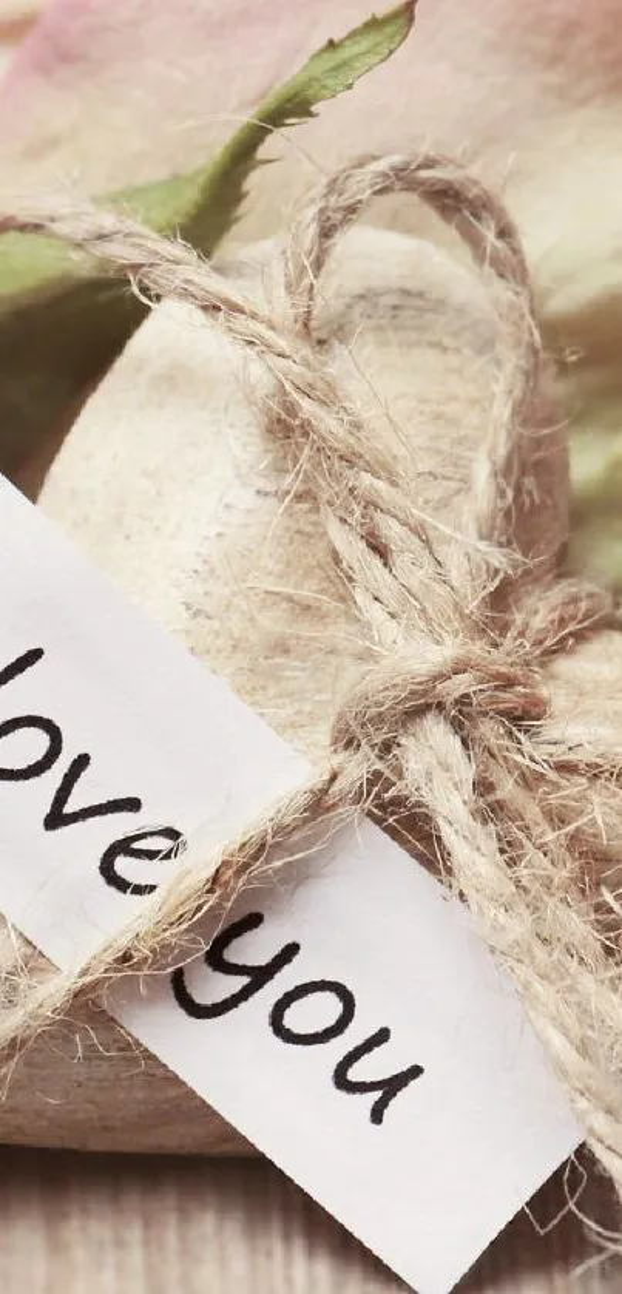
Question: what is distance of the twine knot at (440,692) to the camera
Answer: Estimated at 11.4 centimetres.

